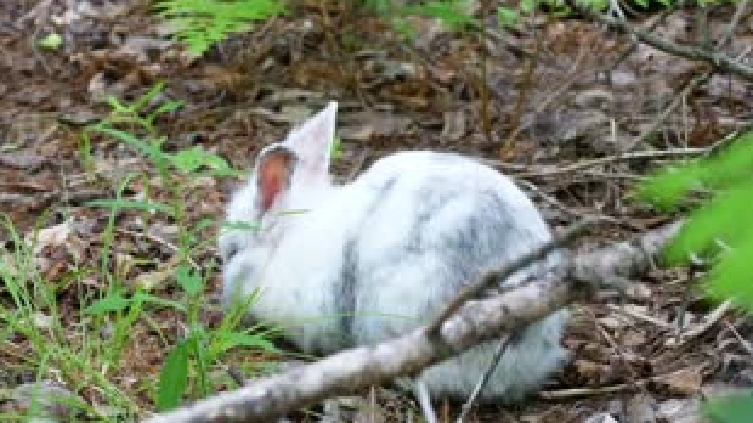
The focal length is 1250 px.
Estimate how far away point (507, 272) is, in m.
2.445
